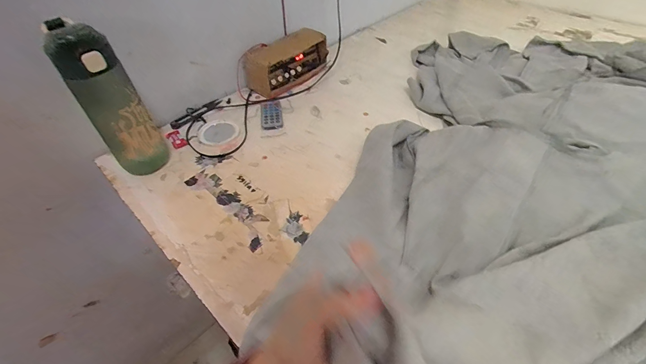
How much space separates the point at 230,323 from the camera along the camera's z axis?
0.352 metres

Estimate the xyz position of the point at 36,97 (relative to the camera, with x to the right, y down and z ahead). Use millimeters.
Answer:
(-323, -95, 349)

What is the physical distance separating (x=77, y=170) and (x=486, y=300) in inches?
25.72

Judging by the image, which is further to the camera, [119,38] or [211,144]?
[211,144]

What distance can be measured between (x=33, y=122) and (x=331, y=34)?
0.617 meters

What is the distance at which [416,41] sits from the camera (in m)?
0.801

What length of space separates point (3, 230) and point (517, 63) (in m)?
0.986

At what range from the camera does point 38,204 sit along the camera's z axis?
0.529 metres

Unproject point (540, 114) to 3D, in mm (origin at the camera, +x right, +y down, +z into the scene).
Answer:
(335, -103, 478)

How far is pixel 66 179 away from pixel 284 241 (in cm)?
43.4

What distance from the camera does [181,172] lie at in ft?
1.673

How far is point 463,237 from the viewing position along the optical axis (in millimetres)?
362

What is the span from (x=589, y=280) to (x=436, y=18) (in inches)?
36.23

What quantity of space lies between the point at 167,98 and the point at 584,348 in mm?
688

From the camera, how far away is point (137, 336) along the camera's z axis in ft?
2.546

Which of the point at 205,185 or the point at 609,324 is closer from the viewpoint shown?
the point at 609,324

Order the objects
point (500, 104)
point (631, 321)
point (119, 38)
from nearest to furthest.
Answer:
point (631, 321), point (119, 38), point (500, 104)

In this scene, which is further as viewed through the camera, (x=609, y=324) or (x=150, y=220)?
(x=150, y=220)

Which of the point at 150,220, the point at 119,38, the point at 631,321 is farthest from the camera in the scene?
the point at 150,220

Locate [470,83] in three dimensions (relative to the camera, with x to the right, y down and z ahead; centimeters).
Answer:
(27.9, -18.7, 58.7)

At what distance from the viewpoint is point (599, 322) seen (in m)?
0.244

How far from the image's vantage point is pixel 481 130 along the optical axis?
1.416ft

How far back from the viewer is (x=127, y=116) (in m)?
0.428
